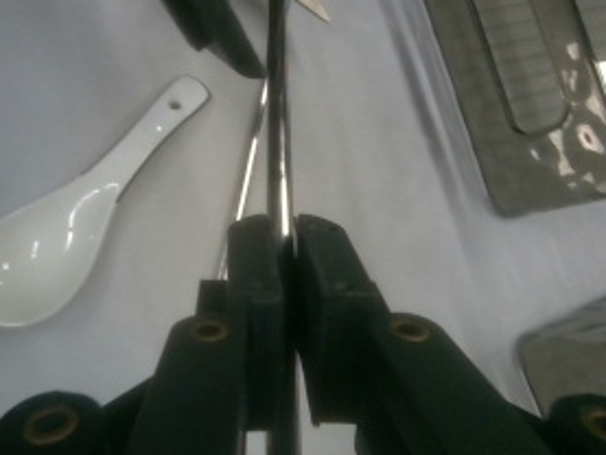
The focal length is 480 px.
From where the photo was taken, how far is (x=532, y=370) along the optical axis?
0.24 metres

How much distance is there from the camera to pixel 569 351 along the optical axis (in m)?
0.23

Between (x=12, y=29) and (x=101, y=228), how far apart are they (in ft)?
0.33

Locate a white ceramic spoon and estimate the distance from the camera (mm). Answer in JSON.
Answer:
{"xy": [49, 250], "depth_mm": 176}

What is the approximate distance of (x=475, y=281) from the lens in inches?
9.85

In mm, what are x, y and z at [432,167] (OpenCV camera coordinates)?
(64, -31, 251)

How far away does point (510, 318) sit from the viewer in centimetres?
25.4

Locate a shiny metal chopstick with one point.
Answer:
(276, 101)

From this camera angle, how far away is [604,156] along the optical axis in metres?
0.19

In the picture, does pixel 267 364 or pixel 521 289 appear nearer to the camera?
pixel 267 364

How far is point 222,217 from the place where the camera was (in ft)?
0.70

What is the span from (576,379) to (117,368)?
19.5 centimetres

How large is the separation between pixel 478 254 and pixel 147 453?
231 millimetres

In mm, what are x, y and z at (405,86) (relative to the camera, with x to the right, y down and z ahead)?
(52, -73, 253)

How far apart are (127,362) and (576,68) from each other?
8.34 inches

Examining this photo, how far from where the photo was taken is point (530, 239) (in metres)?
0.26

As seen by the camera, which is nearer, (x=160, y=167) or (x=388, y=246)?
(x=160, y=167)

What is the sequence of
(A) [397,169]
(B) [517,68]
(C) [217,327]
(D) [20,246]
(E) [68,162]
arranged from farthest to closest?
(A) [397,169], (B) [517,68], (E) [68,162], (D) [20,246], (C) [217,327]

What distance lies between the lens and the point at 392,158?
0.24 metres
